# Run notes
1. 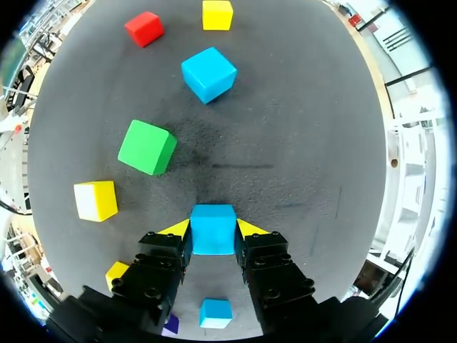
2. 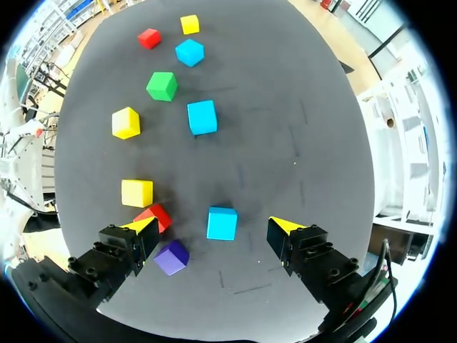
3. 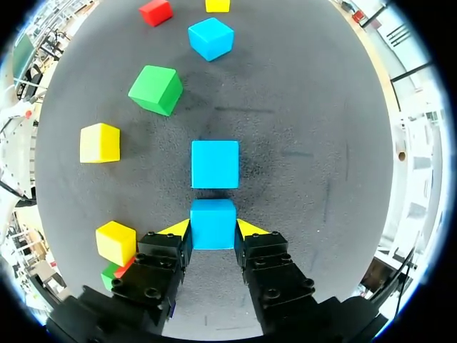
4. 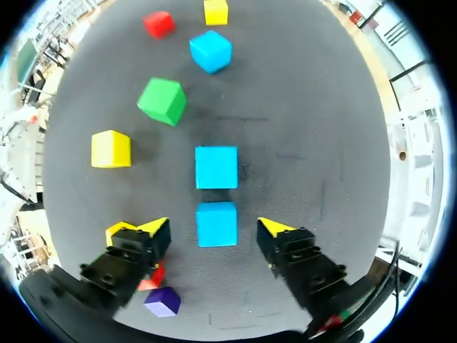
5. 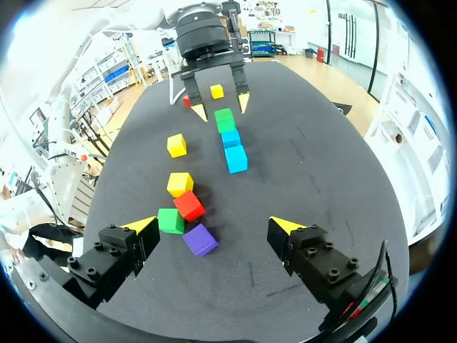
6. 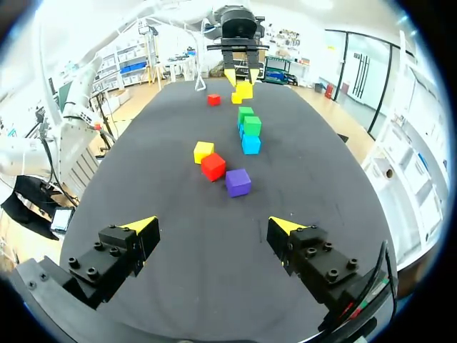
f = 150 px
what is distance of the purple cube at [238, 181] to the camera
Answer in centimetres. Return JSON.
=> {"value_cm": 21.6}
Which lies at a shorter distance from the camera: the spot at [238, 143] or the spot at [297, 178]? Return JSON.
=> {"value": "spot at [297, 178]"}
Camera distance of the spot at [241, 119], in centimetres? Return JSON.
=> {"value_cm": 32.2}
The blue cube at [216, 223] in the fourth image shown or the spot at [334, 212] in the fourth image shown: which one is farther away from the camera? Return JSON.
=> {"value": "spot at [334, 212] in the fourth image shown"}
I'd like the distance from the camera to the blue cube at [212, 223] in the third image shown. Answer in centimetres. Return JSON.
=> {"value_cm": 9.1}
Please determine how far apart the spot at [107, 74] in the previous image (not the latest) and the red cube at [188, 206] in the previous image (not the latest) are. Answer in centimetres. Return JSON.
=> {"value_cm": 513.8}
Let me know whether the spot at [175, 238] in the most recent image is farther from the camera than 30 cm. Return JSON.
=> {"value": false}
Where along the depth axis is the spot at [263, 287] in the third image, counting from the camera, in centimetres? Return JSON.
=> {"value_cm": 4.5}
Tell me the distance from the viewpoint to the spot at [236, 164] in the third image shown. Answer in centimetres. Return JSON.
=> {"value_cm": 9.3}
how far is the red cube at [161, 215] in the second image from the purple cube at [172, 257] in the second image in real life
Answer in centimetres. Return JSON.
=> {"value_cm": 5.1}
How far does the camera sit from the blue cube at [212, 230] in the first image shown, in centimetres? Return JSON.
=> {"value_cm": 9.1}
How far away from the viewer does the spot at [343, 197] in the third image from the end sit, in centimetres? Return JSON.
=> {"value_cm": 13.7}
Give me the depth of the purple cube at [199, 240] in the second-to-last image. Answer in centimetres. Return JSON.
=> {"value_cm": 16.3}
